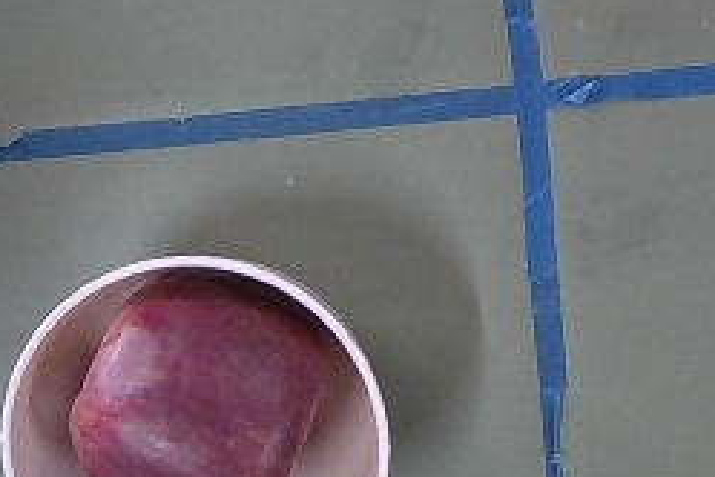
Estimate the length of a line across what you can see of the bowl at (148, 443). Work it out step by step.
Real size ≈ 12.1 cm
Endpoints: (1, 443), (389, 443)
Size in the image = 389 - 1 = 388 px
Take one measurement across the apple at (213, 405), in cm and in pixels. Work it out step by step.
Real size ≈ 7.1 cm
Endpoints: (95, 352), (302, 445)
Size in the image = sqrt((302 - 95)^2 + (445 - 352)^2) = 227 px
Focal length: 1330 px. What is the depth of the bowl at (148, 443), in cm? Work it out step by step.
Depth = focal length * real size / size in the image = 1330 * 12.1 / 388 = 41.5 cm
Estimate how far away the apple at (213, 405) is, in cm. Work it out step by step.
Depth = focal length * real size / size in the image = 1330 * 7.1 / 227 = 41.6 cm
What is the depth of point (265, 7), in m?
0.45
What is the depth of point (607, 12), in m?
0.45
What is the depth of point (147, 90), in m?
0.45
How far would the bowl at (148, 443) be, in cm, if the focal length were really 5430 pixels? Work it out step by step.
Depth = focal length * real size / size in the image = 5430 * 12.1 / 388 = 169.3 cm
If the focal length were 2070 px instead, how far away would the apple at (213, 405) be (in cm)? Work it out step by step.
Depth = focal length * real size / size in the image = 2070 * 7.1 / 227 = 64.7 cm
